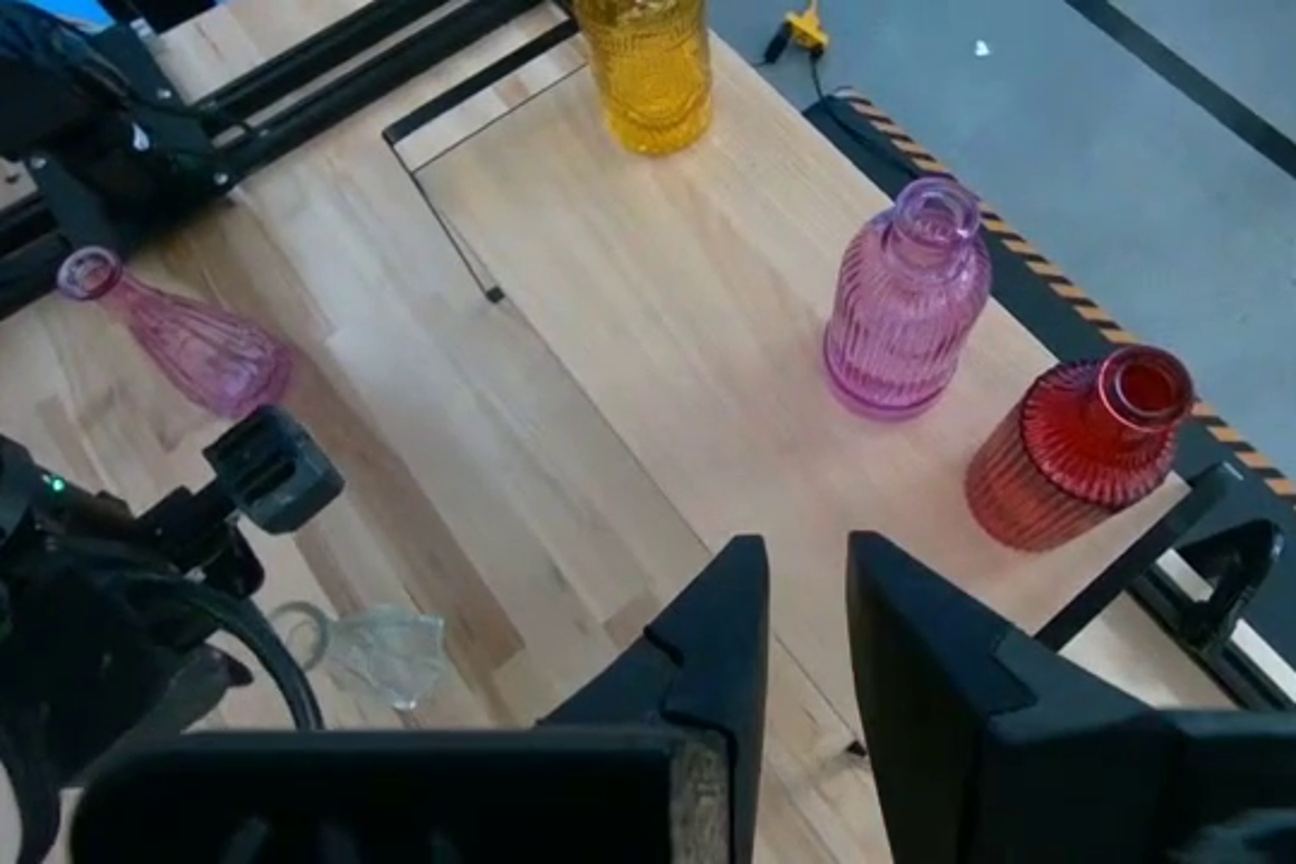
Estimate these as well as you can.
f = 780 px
**Question:** Suppose the picture is rotated 270 degrees counterclockwise. Is the ribbed red vase at (1078, 454) then in the top or bottom half?
**Answer:** bottom

**Question:** If a vertical line is drawn on the image halfway between the pink vase at (219, 356) and the ribbed red vase at (1078, 454), is the pink vase at (219, 356) to its left or right?
**Answer:** left

**Question:** In standard image coordinates, where y grows downward, which of the pink vase at (219, 356) or the yellow vase at (651, 130) has the smaller y value?
**Answer:** the yellow vase

**Question:** If the photo were rotated 360 degrees, which side would the pink vase at (219, 356) end up on, left or right?
**Answer:** left

**Question:** Which of the yellow vase at (651, 130) or the ribbed red vase at (1078, 454) could the wrist camera touch with a longer straight move?
**Answer:** the yellow vase

